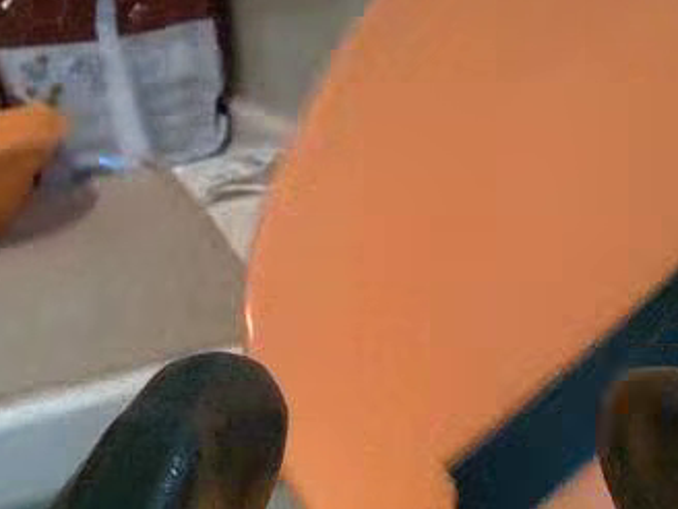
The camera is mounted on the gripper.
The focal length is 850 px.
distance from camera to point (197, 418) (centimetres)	8
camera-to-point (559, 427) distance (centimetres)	16
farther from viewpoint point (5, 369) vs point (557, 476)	point (5, 369)
